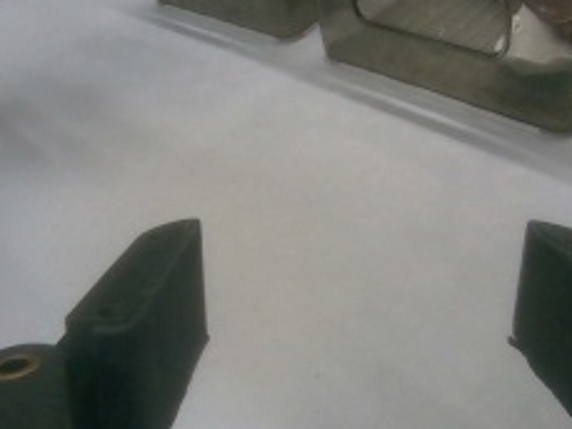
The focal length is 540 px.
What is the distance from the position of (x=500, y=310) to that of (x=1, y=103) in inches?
13.14

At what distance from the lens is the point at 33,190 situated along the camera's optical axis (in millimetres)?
292

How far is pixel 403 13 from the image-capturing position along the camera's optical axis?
254mm

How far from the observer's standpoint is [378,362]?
18.3 cm

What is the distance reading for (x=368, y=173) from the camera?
0.812 ft

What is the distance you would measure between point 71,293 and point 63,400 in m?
0.19

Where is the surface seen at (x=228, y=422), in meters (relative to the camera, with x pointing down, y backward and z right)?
(0.069, -0.180, -0.019)

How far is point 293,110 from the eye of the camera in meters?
0.29

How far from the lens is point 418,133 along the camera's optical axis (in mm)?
258

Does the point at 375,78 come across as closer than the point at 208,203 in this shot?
No

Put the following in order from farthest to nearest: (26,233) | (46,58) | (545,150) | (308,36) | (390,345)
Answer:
(46,58), (308,36), (26,233), (545,150), (390,345)

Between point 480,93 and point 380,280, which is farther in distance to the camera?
point 480,93

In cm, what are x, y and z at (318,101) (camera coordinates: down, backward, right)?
(-6.1, -29.3, 1.8)

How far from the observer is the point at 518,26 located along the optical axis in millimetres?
214

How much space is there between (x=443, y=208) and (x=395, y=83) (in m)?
0.09

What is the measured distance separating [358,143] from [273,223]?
61mm

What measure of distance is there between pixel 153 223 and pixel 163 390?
0.595 ft

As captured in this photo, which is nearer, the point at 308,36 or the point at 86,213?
the point at 86,213

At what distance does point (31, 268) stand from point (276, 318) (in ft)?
0.40

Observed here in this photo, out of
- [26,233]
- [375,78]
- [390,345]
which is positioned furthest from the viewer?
[375,78]

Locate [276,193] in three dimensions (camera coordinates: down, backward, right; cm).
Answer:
(-1.0, -25.1, -0.4)

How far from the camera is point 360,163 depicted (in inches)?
9.95

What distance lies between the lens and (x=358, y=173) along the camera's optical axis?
0.816 ft
